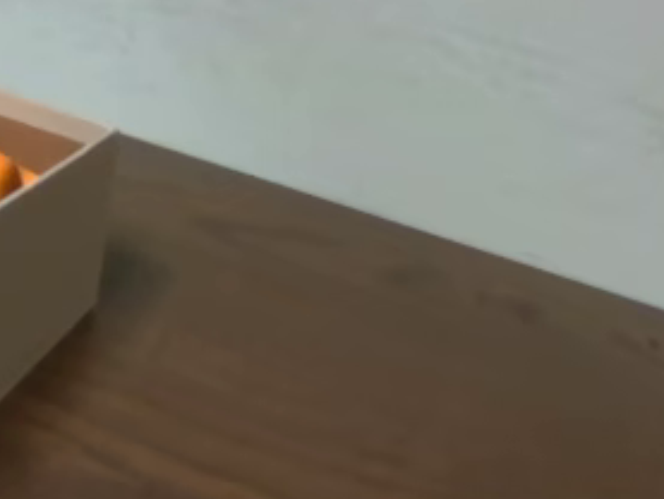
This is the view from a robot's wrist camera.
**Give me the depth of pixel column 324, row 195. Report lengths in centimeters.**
63.3 cm

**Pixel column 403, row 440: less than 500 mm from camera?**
yes

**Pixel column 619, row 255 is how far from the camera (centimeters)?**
61.1 cm

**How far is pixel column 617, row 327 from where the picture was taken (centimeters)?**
56.3 cm

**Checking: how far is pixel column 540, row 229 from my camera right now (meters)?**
0.613 m

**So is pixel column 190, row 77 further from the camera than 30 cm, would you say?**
yes

